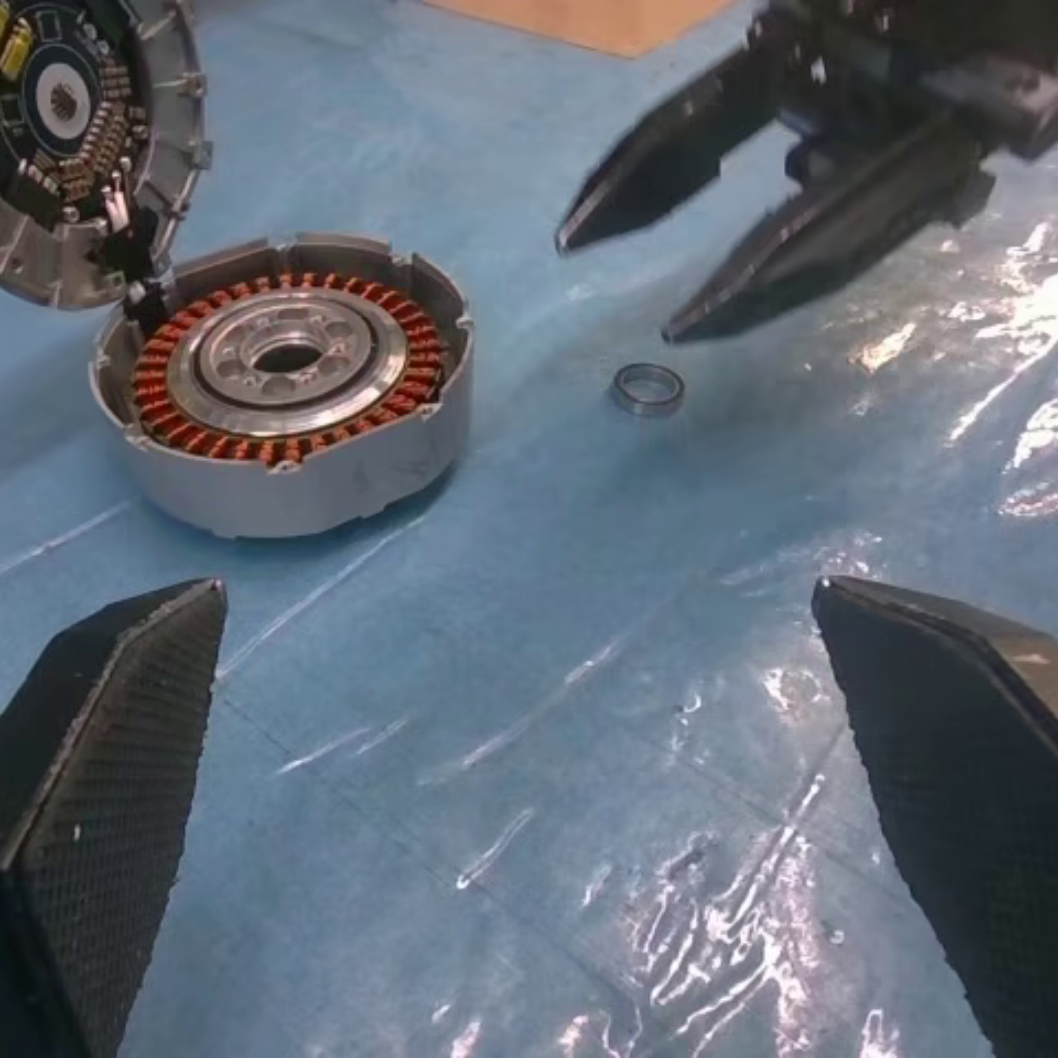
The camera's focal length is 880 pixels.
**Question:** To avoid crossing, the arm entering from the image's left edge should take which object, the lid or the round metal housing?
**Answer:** the lid

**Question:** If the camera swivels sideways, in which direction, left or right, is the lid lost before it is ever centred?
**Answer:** right

